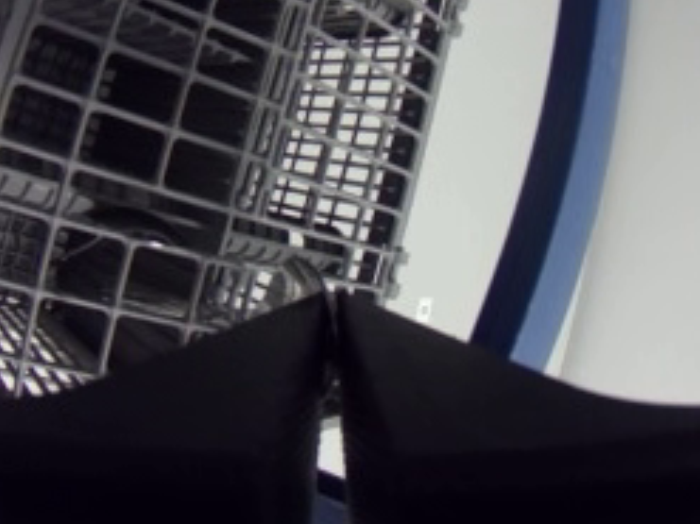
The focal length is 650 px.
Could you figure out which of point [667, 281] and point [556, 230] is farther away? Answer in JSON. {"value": "point [667, 281]"}
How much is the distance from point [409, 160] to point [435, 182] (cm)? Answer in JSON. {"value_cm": 21.3}
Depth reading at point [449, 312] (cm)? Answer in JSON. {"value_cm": 47.9}
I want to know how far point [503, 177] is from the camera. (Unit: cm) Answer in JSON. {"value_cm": 49.5}
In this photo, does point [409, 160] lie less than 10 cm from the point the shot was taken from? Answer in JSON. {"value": false}
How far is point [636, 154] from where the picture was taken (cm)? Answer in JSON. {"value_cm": 62.6}
